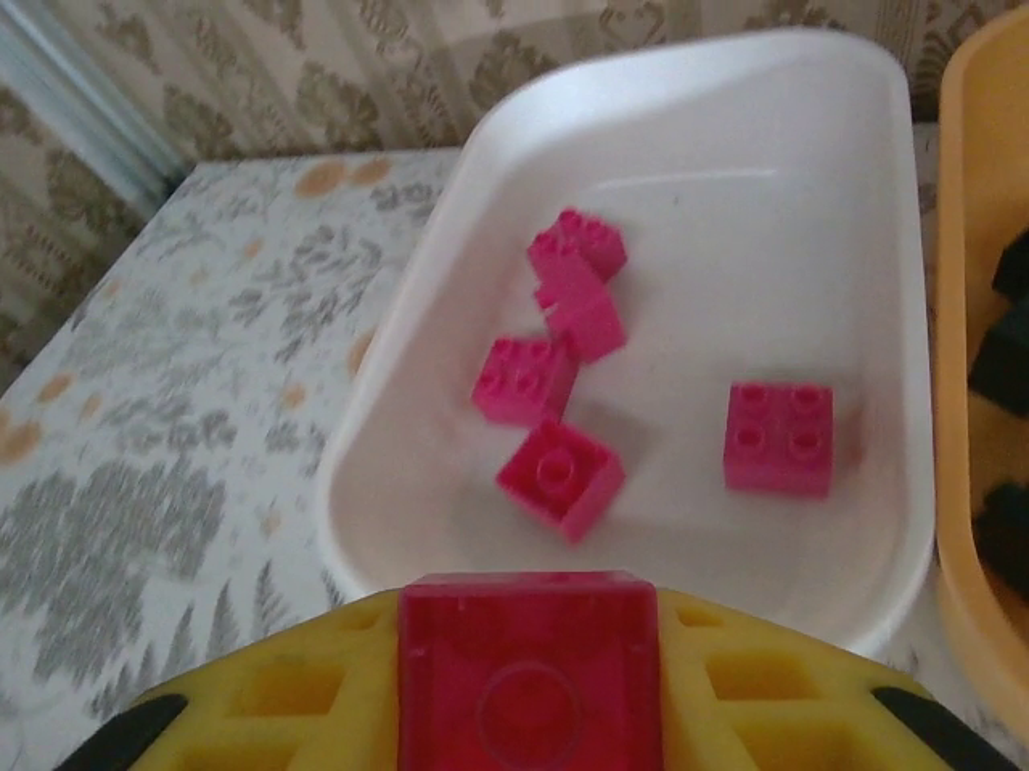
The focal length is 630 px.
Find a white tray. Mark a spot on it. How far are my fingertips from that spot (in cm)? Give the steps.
Where the fingertips would meet: pixel (527, 624), depth ≈ 9.3 cm
White tray: pixel (756, 209), depth ≈ 27.5 cm
Ahead = object depth - fingertip depth = 27.5 - 9.3 = 18.2 cm
Right of the fingertips ≈ 10.3 cm
Down from the fingertips ≈ -11.3 cm
Straight-line distance = √(ahead² + right² + down²) = √(18.2² + 10.3² + (-11.3)²) = 23.8 cm
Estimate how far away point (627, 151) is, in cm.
29.7
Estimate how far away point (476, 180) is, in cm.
26.6
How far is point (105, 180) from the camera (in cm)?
51.1
